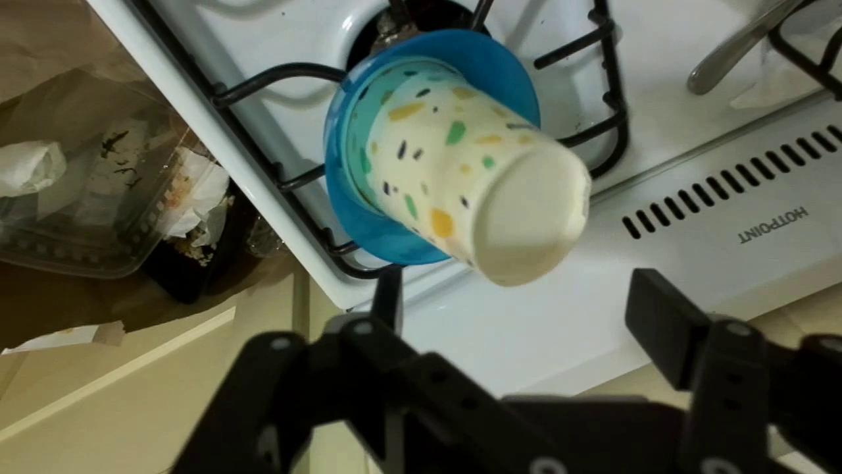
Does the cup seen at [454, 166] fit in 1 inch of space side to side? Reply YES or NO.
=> NO
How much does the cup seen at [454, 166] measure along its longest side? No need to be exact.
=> approx. 5 inches
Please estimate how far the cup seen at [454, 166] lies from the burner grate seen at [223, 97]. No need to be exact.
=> approx. 6 inches
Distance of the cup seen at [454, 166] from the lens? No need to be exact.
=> approx. 7 inches
